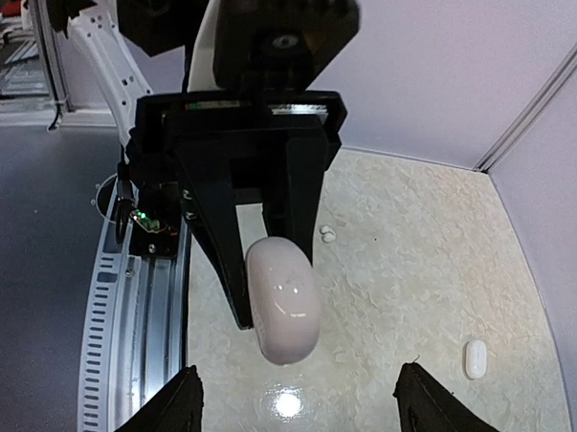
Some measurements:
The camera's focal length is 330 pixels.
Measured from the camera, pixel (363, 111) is 62.9 cm away.
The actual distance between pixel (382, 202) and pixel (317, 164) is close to 47.5 cm.
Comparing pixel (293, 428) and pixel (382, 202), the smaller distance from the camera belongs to pixel (293, 428).
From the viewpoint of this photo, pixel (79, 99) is 52.3 cm away.
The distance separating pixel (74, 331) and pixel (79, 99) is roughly 43.9 cm.
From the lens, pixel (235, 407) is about 34.3 cm away.
